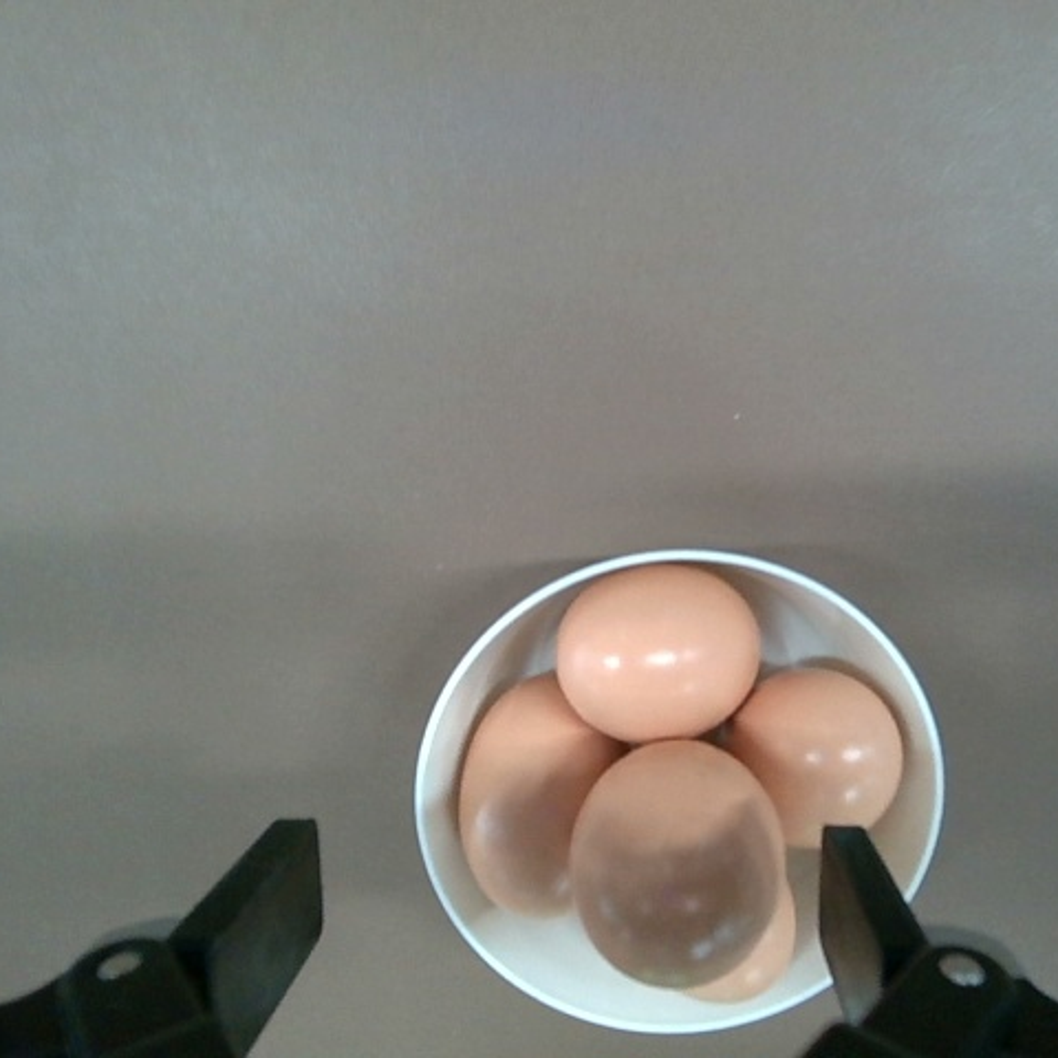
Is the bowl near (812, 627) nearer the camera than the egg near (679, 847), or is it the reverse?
egg
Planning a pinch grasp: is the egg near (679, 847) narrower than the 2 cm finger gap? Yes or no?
No.
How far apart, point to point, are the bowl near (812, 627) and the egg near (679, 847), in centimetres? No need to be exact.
6
